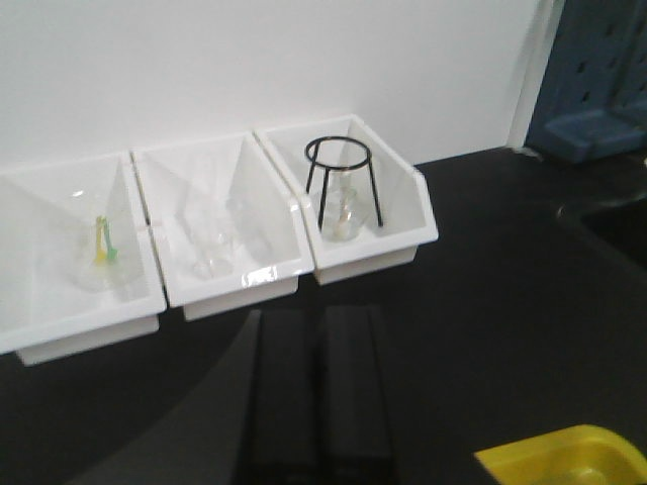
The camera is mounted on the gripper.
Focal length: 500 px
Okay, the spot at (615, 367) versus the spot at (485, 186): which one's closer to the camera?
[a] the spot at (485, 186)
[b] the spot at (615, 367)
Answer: b
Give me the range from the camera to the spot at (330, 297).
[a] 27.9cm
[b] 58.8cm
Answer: b
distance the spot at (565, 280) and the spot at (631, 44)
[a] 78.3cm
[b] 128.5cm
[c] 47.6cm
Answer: c
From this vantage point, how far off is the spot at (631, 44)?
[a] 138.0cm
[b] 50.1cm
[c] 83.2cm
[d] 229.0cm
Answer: c
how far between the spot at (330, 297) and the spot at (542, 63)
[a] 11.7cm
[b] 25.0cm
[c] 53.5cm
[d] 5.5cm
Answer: c
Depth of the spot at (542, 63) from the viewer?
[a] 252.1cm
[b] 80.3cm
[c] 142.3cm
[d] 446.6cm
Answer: b
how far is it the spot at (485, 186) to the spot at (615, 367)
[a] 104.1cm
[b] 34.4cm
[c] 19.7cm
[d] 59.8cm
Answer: b
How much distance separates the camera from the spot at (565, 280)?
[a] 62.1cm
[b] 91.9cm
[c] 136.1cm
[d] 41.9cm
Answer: a
